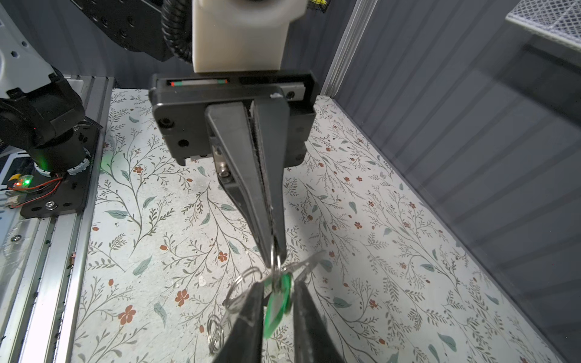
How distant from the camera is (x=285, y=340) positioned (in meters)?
0.284

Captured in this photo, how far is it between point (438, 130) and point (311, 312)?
63.1 centimetres

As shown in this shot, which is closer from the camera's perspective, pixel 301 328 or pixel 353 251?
pixel 301 328

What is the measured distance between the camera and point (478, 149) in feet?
1.522

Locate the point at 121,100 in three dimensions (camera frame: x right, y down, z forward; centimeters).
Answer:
(-39.5, -17.9, 50.8)

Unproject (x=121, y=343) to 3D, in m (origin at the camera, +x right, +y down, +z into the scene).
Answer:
(-0.188, 0.186, 0.243)

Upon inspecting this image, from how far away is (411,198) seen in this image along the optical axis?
54.3 centimetres

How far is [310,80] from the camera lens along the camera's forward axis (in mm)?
138

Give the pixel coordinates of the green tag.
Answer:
(278,301)

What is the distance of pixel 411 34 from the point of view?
0.561 m

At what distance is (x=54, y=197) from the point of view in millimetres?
319

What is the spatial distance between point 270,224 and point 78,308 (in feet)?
1.044

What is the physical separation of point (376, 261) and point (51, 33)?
2.803ft

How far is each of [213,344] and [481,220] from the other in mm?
604

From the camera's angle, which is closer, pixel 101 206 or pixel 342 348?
pixel 342 348

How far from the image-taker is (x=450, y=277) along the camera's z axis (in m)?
0.415

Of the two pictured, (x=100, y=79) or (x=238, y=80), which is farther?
(x=100, y=79)

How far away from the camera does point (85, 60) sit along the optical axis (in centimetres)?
52.0
